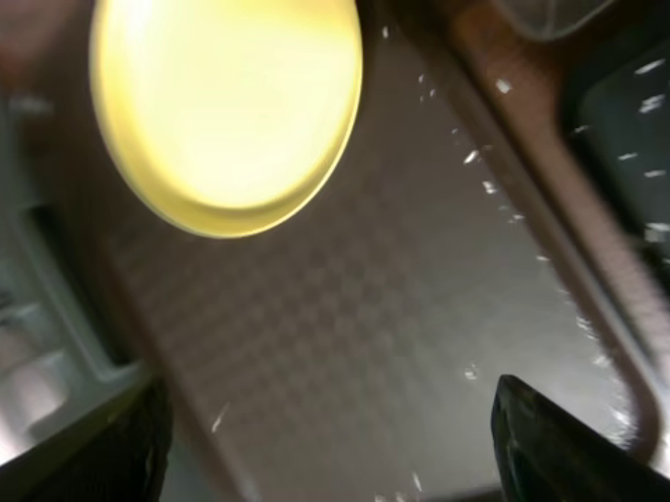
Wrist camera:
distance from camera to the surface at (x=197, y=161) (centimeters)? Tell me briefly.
Roughly 28.8 cm.
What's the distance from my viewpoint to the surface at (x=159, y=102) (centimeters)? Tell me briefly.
The camera is 29.2 cm from the surface at (x=159, y=102).
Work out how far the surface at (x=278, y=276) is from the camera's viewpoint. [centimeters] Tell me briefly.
About 28.7 cm from the camera.
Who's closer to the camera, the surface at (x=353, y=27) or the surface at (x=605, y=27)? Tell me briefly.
It's the surface at (x=605, y=27).
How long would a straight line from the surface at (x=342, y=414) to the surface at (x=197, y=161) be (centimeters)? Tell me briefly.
Around 18.7 cm, point to point.
